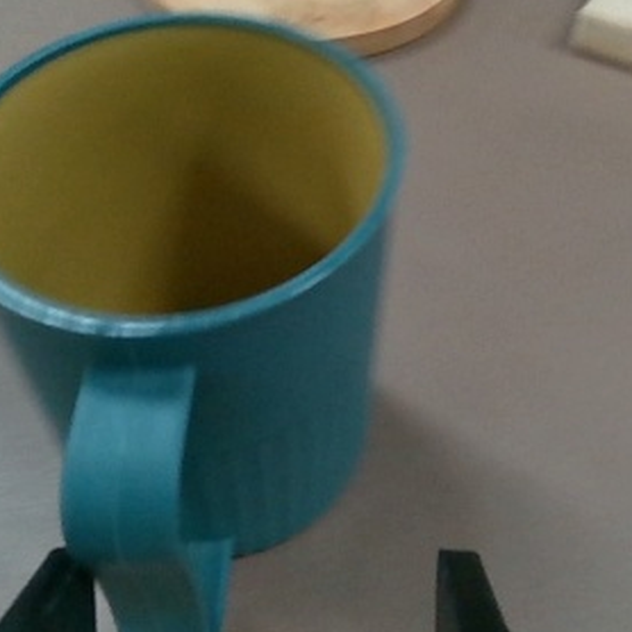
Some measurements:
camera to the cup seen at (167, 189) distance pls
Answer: 20.7 centimeters or so.
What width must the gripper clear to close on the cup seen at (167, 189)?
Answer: Approximately 6.4 centimeters.
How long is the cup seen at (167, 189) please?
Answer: It measures roughly 11.6 centimeters.
